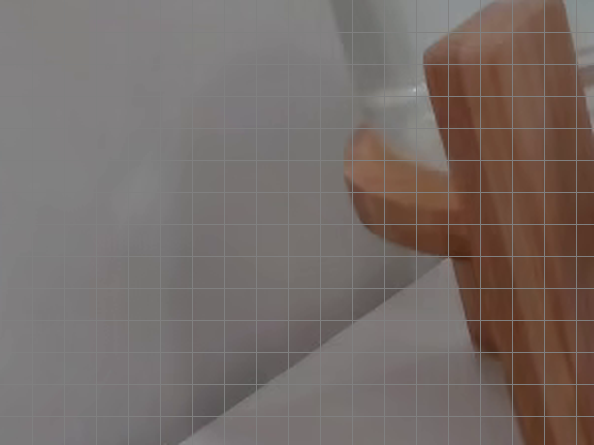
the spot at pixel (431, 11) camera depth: 24.5 centimetres.
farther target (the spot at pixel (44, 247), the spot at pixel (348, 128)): The spot at pixel (348, 128).
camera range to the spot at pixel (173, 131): 40.5 centimetres.
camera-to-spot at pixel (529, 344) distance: 21.1 centimetres.
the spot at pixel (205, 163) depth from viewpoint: 41.7 centimetres.
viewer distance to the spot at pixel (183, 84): 40.6 centimetres.
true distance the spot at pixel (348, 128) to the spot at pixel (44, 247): 13.9 centimetres.
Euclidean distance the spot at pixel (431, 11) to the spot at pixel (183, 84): 17.3 centimetres.
